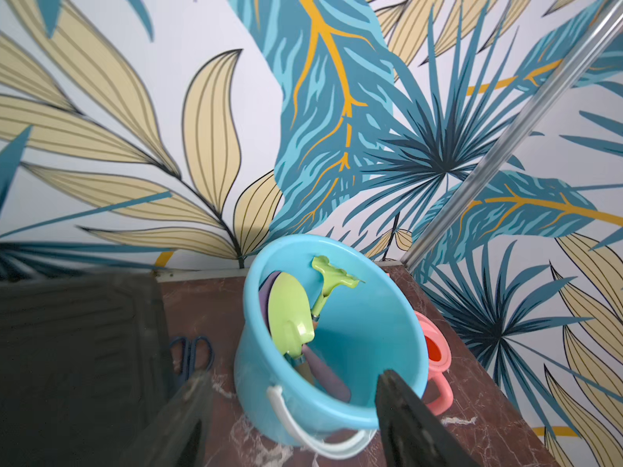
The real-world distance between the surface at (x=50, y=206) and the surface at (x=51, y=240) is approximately 5 cm.
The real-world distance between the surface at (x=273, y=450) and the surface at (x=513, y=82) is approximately 73 cm.
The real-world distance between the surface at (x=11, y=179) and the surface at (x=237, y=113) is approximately 27 cm.
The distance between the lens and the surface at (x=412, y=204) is 67 cm.
